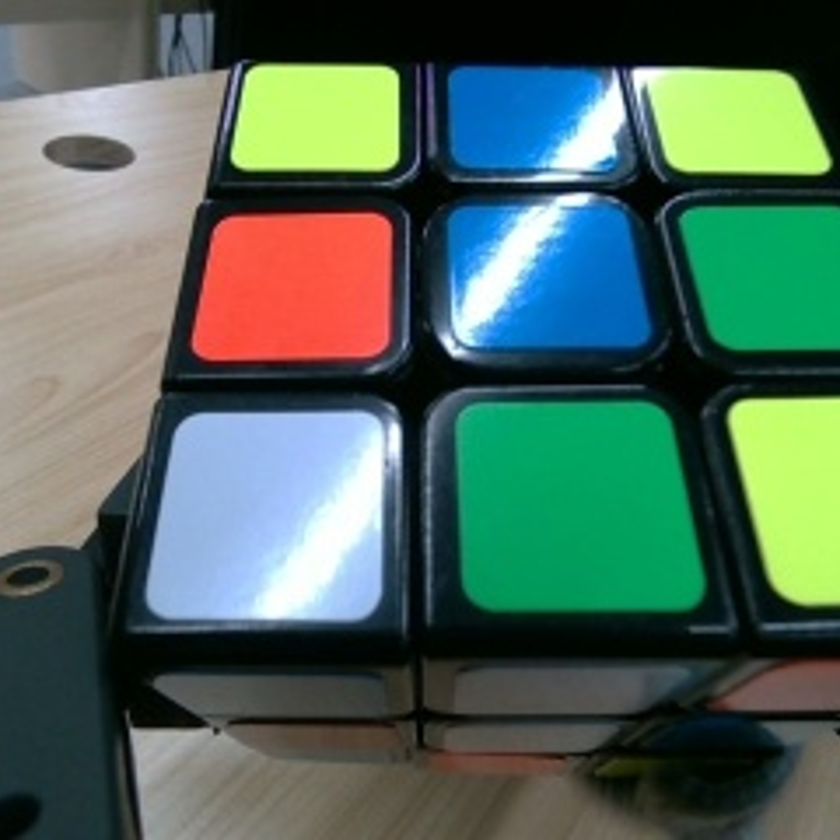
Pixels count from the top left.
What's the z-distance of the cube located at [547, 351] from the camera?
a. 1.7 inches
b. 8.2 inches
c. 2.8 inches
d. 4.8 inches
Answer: c
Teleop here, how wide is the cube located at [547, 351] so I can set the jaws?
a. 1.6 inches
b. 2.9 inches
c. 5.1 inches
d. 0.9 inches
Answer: d
